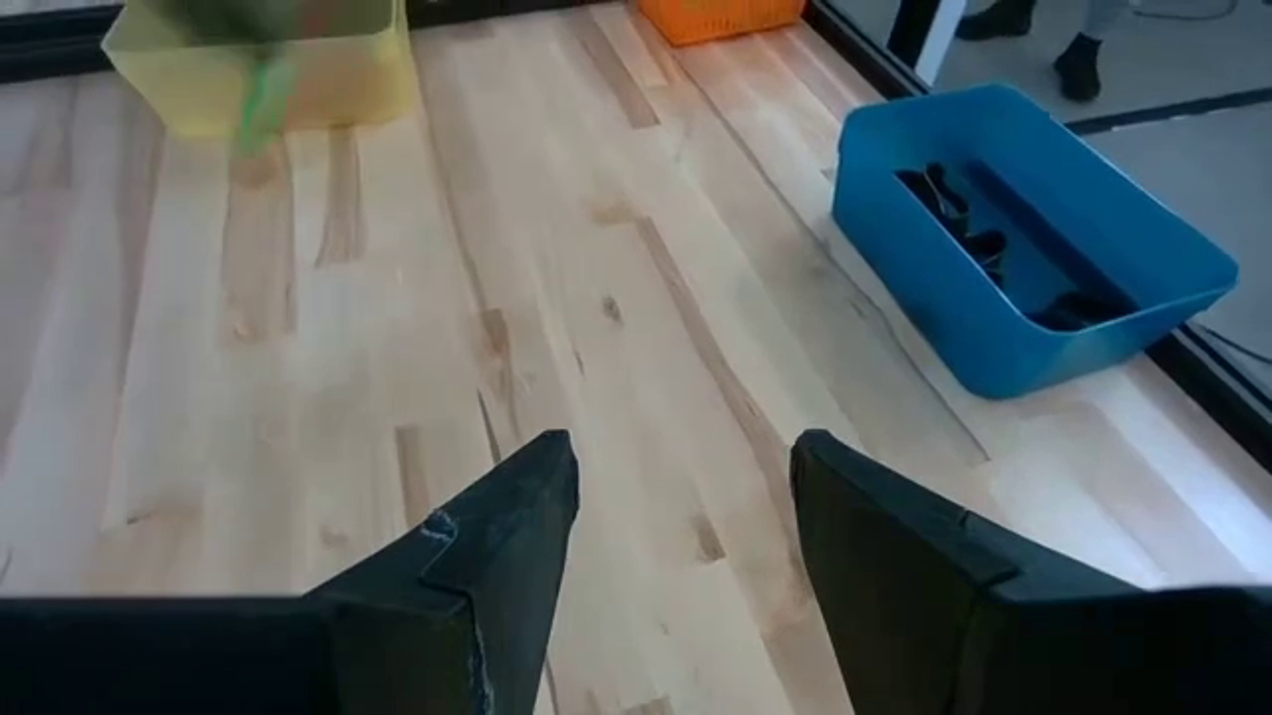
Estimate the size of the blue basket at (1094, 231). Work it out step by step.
Actual size: about 19.0 cm
Edge pixels: (921, 97), (1126, 358)
Size in pixels = sqrt((1126 - 921)^2 + (358 - 97)^2) = 332 px
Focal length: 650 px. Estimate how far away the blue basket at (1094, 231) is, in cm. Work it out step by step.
Depth = focal length * actual size / size in pixels = 650 * 19.0 / 332 = 37.2 cm
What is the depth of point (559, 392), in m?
0.337
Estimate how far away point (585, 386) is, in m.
0.339
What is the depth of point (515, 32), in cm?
56.5
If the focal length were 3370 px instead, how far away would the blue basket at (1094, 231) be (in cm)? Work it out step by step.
Depth = focal length * actual size / size in pixels = 3370 * 19.0 / 332 = 192.9 cm
